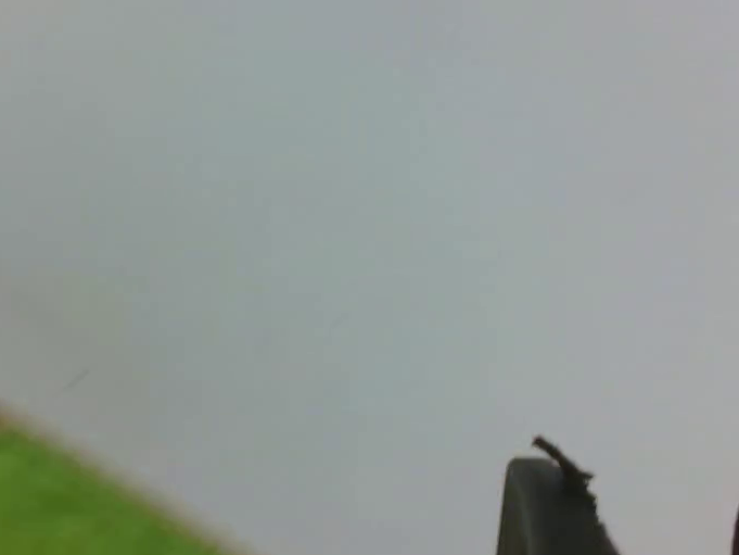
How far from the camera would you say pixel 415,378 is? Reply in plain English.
The camera is 76 cm from pixel 415,378.
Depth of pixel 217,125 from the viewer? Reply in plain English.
Looks like 69 cm.
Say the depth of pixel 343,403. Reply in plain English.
About 77 cm.
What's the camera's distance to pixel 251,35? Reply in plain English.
About 67 cm from the camera.
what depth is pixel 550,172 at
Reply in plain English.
Close to 71 cm.
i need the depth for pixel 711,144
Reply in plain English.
The depth is 72 cm.
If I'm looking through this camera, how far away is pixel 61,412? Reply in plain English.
Approximately 74 cm.
